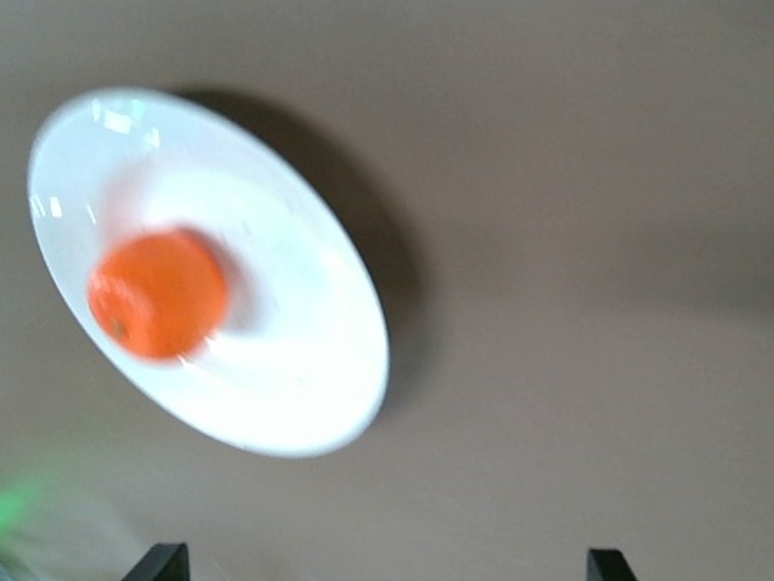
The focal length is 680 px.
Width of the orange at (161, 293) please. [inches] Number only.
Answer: 3.0
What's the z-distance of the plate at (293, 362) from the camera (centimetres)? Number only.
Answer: 41.2
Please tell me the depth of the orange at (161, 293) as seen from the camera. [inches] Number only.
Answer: 14.3
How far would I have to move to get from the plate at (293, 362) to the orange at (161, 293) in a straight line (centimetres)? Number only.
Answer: 8.8
